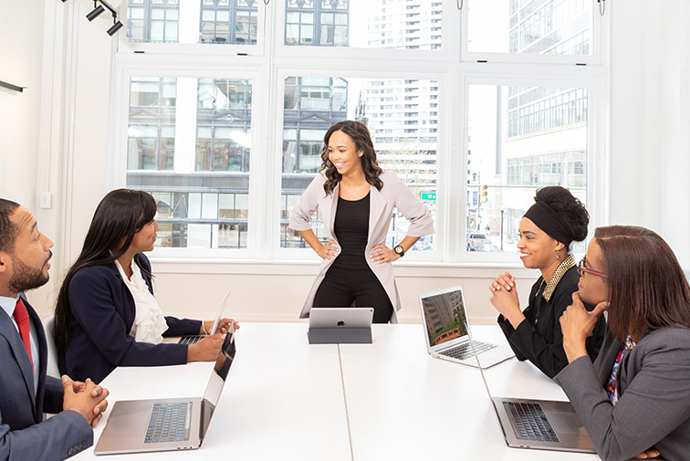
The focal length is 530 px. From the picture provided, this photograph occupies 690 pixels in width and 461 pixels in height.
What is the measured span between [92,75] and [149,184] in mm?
845

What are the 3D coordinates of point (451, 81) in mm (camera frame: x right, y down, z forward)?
(786, -1101, 3891)

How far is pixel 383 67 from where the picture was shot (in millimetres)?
3852

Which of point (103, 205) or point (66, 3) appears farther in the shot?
point (66, 3)

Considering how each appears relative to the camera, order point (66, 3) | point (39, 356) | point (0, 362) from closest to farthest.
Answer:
point (0, 362), point (39, 356), point (66, 3)

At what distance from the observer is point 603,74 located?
12.9 ft

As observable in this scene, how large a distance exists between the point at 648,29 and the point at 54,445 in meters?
4.33

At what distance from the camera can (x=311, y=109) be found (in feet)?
12.7

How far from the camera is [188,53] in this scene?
12.5 feet

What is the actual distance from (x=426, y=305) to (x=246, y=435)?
2.96 feet

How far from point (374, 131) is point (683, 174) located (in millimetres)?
2091

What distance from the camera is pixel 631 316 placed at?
1265 mm

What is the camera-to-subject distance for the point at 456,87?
3894 millimetres

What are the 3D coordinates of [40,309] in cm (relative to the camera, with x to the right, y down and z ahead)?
(-210, 55, 362)

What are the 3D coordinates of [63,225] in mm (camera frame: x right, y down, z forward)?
(-1970, -39, 3666)

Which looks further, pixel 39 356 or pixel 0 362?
pixel 39 356

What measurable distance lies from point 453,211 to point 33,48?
3.09m

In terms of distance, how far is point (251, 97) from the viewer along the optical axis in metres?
3.85

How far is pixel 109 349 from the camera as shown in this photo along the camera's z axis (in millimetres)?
1747

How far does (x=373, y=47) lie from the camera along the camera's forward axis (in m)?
3.87

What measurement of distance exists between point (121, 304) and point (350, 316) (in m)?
0.87

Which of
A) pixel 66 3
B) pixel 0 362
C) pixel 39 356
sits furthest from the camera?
pixel 66 3
